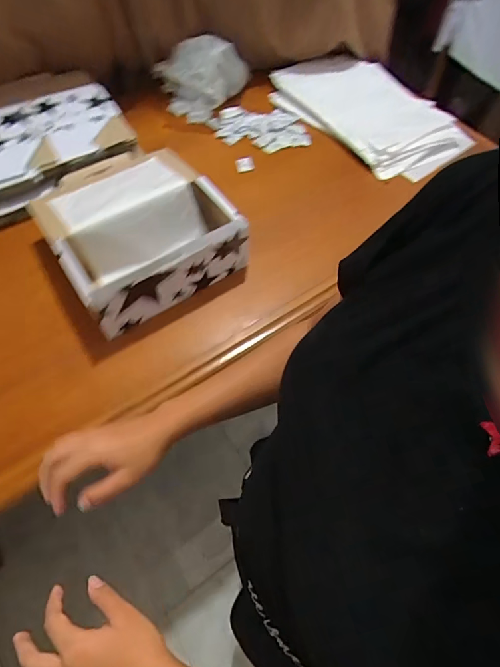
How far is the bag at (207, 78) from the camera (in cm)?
93.9
